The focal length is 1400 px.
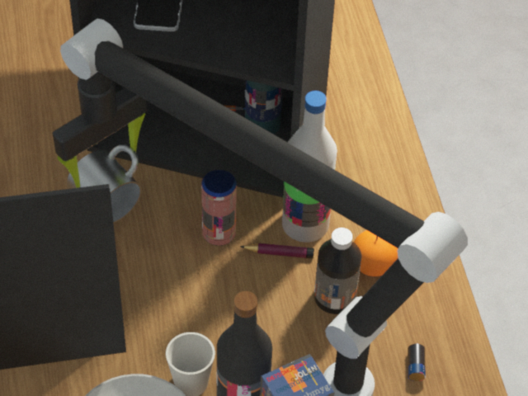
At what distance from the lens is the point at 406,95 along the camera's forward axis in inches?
129.30

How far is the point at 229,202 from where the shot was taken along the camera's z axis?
2138 mm

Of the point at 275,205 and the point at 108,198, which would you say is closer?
the point at 108,198

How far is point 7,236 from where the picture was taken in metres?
1.742

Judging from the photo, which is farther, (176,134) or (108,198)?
(176,134)

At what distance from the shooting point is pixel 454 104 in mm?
3271

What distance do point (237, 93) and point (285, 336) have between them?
486 mm

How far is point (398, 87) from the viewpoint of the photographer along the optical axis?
243.8 cm

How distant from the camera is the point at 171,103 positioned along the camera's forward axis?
6.013 feet

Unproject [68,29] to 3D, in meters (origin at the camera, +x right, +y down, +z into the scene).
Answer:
(-0.350, -0.302, 2.503)

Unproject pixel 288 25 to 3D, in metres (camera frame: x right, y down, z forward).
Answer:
(0.037, -0.264, 2.140)

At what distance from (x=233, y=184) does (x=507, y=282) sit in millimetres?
1030

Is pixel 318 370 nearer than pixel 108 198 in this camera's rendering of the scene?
No

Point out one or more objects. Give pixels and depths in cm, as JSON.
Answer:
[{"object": "bottle", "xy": [242, 351], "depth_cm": 185.2}, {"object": "mug", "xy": [112, 174], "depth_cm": 214.0}]

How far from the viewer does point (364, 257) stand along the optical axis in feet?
7.049

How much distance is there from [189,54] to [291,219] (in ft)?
1.020

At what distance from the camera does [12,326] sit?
1.902 meters

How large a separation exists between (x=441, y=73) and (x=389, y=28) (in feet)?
0.608
